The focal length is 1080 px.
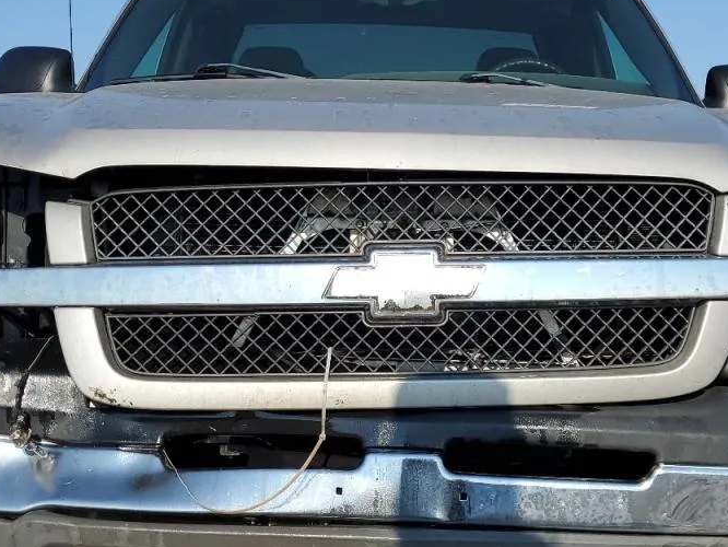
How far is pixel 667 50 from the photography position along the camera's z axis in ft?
11.3

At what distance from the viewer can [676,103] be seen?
8.88 feet

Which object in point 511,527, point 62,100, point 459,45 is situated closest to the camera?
point 511,527

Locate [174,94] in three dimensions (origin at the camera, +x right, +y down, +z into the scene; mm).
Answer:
(-429, -406, 2462)

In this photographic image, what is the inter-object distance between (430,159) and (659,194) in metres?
0.45

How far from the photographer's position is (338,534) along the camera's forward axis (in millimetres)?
1858

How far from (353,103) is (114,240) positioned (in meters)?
0.59

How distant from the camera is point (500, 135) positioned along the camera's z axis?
1999mm

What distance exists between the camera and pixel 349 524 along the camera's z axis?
1886mm

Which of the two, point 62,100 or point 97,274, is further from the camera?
point 62,100

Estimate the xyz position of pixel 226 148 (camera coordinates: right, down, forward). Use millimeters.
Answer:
(-248, -227, 1965)

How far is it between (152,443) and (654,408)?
908 mm

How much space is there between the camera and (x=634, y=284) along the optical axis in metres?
1.93

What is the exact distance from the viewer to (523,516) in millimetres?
1876

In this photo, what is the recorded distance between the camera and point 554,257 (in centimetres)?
196

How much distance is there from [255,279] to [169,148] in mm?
291

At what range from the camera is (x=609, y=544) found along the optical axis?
6.12ft

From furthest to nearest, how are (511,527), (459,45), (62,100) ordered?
(459,45)
(62,100)
(511,527)

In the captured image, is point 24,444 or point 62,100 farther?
point 62,100

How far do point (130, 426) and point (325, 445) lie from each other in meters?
0.35

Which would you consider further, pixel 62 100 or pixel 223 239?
pixel 62 100

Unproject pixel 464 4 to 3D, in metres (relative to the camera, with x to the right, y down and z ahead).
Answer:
(0.33, -0.89, 3.56)

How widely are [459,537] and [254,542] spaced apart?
0.35 meters
